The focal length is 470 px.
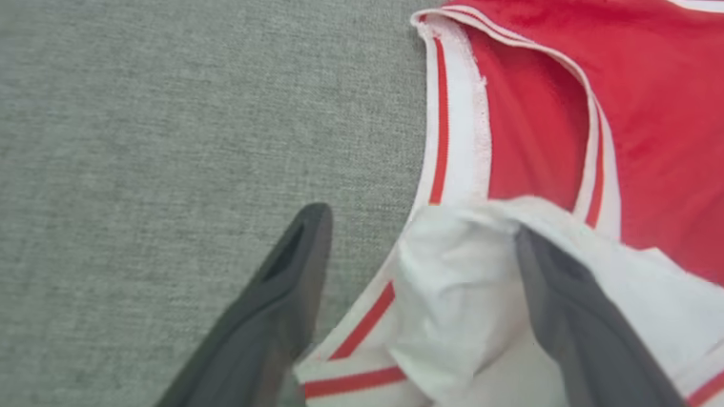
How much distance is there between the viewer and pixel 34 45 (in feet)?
0.587

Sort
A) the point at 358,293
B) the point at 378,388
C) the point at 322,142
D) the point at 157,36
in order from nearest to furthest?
the point at 378,388 → the point at 358,293 → the point at 322,142 → the point at 157,36

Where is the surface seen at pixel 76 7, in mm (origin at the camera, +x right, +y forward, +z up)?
(-107, 190, 75)

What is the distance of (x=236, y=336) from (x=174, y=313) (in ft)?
0.216

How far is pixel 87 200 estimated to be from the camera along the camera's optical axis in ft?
0.489

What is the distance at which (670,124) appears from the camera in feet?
0.563

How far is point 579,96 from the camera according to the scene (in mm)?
176

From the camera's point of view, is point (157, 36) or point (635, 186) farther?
point (157, 36)

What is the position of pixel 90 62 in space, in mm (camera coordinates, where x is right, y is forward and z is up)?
(-94, 176, 49)

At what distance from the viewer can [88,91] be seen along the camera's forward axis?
169 millimetres

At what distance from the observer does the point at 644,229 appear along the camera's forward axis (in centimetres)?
14.9

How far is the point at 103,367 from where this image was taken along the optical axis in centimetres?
12.7

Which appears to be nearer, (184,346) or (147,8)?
(184,346)

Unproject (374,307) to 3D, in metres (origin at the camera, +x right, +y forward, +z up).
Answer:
(0.004, 0.134, -0.029)

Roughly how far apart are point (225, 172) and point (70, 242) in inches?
1.77

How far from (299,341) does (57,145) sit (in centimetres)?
11.6

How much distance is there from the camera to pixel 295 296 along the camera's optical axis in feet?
0.278

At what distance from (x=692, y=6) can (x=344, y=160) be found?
19.3 cm

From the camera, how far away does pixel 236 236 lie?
0.145 metres

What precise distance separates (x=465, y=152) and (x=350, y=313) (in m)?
0.068

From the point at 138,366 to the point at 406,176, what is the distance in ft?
0.302

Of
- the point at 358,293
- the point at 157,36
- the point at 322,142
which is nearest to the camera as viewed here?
the point at 358,293
